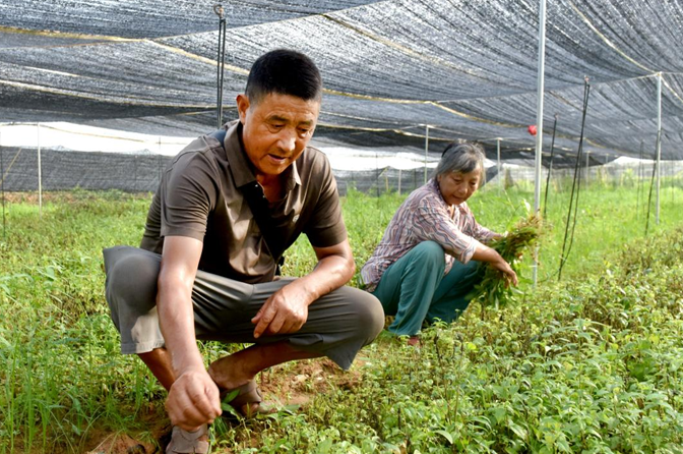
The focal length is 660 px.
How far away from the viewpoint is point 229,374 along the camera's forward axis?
2.38 m

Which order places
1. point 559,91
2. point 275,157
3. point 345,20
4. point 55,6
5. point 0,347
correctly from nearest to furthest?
point 275,157
point 0,347
point 55,6
point 345,20
point 559,91

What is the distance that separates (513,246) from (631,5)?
2.28 metres

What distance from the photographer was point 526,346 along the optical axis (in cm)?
300

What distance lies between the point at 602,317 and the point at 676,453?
1.69 m

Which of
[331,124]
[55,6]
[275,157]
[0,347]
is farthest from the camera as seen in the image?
[331,124]

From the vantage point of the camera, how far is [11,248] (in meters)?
5.93

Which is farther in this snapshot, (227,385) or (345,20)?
(345,20)

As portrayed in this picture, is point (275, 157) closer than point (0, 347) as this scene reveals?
Yes

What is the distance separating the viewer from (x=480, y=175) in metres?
3.73

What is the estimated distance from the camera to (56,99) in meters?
8.16

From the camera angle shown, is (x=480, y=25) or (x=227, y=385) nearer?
(x=227, y=385)

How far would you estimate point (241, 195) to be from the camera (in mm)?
2331

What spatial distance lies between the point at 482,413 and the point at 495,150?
61.8ft

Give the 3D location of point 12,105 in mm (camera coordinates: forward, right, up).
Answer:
(8658, -4342, 1604)

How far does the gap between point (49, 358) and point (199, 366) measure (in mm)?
1241

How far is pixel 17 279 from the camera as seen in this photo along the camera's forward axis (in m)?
3.58

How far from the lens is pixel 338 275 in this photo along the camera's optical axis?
2.48 m

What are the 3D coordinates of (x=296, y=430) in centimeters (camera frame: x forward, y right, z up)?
(221, -15, -68)

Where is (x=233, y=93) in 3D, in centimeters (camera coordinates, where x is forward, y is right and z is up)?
(854, -140, 172)

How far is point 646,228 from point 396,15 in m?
4.42

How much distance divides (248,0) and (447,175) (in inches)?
73.9

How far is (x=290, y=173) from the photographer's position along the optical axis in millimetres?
2371
